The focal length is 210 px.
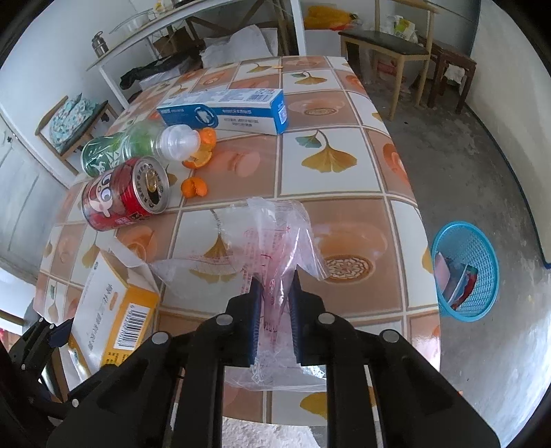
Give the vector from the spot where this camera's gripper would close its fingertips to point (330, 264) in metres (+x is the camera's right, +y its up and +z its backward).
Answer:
(0.039, 0.010, -0.018)

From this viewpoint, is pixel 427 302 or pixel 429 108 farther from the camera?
pixel 429 108

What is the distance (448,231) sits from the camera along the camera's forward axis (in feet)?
1.289

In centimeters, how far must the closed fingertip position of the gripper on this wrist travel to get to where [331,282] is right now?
4.1

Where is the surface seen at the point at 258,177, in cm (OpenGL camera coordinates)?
(-1.5, 4.8, -19.9)

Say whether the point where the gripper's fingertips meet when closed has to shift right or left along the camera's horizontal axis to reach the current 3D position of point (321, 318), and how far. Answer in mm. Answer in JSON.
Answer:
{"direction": "right", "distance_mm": 18}

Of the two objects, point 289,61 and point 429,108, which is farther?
point 429,108

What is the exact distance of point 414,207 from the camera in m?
0.165

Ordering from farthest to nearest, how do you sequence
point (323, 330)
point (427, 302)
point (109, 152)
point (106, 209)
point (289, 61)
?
point (289, 61) > point (109, 152) > point (106, 209) > point (427, 302) > point (323, 330)

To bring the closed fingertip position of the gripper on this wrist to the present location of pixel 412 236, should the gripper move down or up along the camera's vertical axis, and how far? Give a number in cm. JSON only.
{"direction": "up", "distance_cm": 2.9}

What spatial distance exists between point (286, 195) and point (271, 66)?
0.346m

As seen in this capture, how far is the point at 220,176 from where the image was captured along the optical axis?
21.1cm

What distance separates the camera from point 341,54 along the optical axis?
0.823m

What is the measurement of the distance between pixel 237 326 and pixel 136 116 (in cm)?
53.2

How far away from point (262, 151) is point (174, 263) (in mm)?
143

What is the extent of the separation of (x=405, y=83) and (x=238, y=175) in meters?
1.490

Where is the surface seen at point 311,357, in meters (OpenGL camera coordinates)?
(0.014, -0.048, -0.067)

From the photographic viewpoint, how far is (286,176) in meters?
0.194

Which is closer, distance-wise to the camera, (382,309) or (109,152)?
(382,309)

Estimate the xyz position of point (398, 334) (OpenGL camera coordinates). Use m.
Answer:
(0.049, -0.042, -0.065)

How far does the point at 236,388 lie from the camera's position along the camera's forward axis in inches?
4.51

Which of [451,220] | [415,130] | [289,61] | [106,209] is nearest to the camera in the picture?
[106,209]

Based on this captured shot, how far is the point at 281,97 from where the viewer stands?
19.9 cm

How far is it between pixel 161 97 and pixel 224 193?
0.429 m

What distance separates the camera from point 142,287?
0.411 feet

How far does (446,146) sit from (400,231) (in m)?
1.061

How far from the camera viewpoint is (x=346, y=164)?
188 mm
